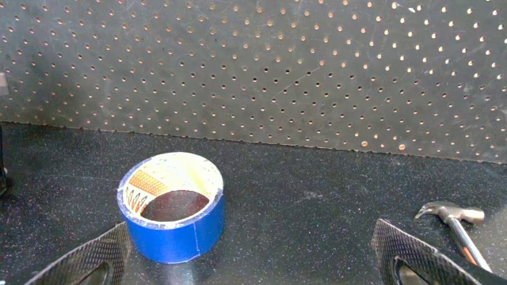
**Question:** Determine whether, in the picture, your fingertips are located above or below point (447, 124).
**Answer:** below

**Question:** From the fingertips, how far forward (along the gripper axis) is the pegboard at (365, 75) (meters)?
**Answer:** 0.240 m

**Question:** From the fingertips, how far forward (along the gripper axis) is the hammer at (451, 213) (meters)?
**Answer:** 0.122 m

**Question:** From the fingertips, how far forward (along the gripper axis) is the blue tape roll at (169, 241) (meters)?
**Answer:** 0.058 m

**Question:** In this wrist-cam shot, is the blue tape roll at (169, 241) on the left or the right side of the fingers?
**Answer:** left

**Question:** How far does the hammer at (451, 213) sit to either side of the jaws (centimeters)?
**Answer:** 19.2 cm to the right

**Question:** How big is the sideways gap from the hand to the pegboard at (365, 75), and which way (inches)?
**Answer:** 4.6 in to the right

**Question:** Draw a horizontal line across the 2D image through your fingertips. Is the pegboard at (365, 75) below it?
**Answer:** no

